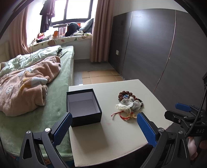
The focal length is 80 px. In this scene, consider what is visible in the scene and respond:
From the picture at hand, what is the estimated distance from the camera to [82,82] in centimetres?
120.6

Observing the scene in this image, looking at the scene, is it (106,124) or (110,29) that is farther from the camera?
(110,29)

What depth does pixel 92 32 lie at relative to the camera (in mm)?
1334

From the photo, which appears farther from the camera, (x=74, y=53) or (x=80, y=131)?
(x=74, y=53)

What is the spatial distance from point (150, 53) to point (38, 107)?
41.30 inches

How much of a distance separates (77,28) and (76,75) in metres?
1.415

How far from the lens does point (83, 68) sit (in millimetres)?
1551

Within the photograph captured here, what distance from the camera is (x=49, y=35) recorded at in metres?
1.421

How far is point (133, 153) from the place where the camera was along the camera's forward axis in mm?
184

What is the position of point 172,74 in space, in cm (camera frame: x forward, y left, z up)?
(51.2, -61.0, 13.7)

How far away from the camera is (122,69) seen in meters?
1.358

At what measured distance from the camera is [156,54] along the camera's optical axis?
2.104 feet

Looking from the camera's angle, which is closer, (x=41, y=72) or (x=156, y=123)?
(x=156, y=123)

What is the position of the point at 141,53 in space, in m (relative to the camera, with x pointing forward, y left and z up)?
(0.847, -0.467, 0.455)

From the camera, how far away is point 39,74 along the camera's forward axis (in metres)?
0.340

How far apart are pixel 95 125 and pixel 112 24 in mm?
1926

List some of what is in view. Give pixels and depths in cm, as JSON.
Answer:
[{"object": "table", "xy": [116, 139], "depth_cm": 21.5}, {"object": "green bed", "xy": [55, 103], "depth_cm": 29.7}]

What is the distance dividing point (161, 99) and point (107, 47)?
4.901ft
